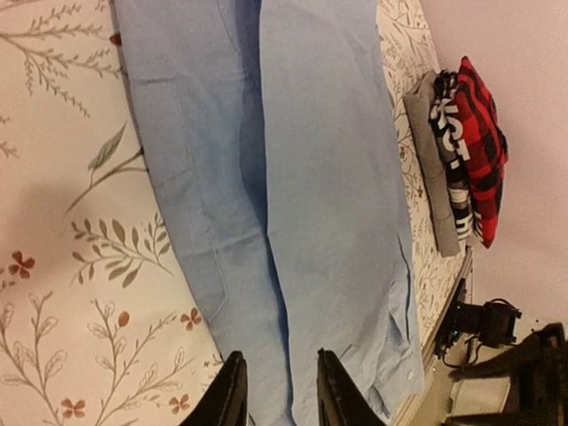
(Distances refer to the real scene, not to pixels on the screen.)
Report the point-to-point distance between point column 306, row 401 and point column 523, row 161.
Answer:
Approximately 63.5 centimetres.
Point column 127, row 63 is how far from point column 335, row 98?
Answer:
Approximately 15.2 centimetres.
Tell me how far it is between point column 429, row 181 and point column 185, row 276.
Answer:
Approximately 35.4 centimetres.
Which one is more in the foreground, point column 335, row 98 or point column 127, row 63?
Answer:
Point column 127, row 63.
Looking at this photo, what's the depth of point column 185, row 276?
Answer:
Approximately 15.0 centimetres.
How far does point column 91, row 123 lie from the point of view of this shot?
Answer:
Approximately 11.7 centimetres.
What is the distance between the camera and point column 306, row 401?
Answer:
Approximately 20.3 centimetres.
